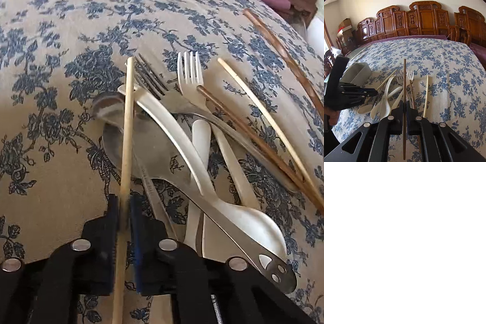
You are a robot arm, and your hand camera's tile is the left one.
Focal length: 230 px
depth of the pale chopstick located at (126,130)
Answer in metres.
0.134

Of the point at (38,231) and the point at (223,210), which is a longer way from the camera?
point at (223,210)

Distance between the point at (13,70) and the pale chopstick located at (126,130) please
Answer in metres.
0.128

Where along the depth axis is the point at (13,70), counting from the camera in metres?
0.156

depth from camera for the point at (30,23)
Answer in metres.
0.189

